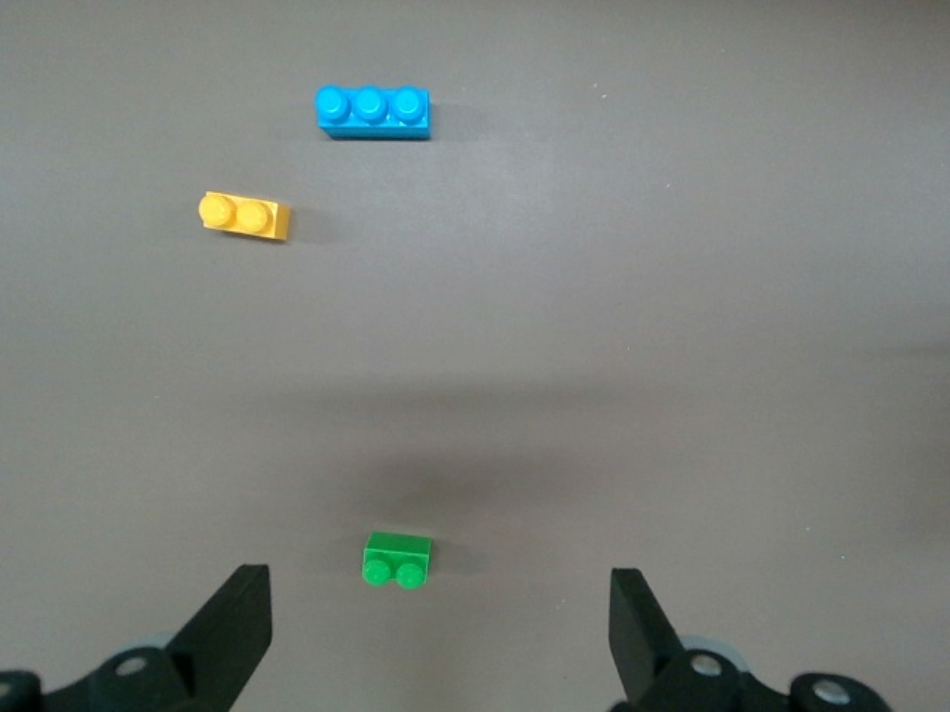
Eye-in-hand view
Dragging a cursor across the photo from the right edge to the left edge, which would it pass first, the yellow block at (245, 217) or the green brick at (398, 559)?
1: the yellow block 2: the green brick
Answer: 2: the green brick
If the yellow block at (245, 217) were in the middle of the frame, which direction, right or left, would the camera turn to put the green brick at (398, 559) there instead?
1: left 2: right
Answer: 2: right
